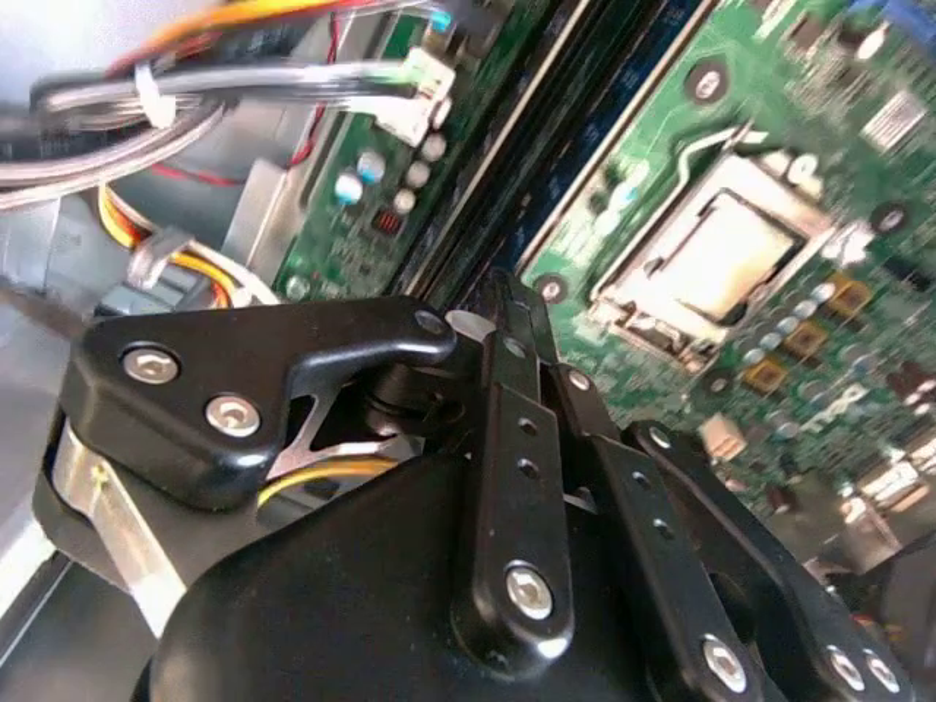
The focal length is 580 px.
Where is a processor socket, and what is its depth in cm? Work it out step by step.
Pixel: (723, 244)
Opposite edges: (629, 341), (784, 183)
Size in the image = sqrt((784 - 629)**2 + (341 - 183)**2) = 221 px
Physical size ~ 6.8 cm
Distance = focal length * physical size / size in the image = 580 * 6.8 / 221 = 17.8 cm
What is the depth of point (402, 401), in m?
0.114
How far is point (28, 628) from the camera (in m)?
0.174
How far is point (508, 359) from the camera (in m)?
0.120
